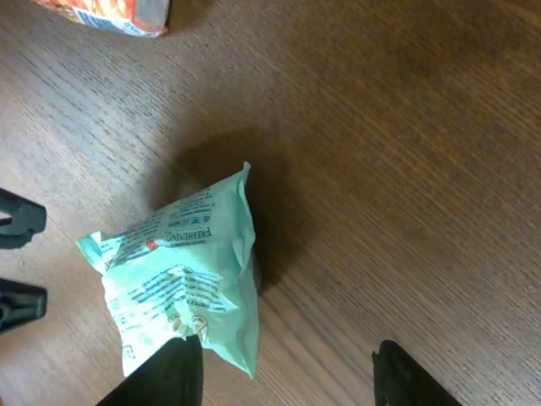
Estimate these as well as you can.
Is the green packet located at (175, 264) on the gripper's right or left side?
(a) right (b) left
(b)
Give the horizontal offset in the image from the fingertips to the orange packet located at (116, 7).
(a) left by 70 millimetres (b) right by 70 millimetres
(a)
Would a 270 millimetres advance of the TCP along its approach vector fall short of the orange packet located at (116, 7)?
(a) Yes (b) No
(b)
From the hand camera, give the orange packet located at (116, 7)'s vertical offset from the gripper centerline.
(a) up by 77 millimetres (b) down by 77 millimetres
(a)
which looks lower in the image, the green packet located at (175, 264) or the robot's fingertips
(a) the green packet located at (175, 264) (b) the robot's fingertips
(b)
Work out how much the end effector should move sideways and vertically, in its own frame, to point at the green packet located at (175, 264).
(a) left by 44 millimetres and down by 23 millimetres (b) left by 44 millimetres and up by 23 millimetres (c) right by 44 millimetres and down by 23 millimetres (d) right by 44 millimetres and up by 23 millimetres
(a)
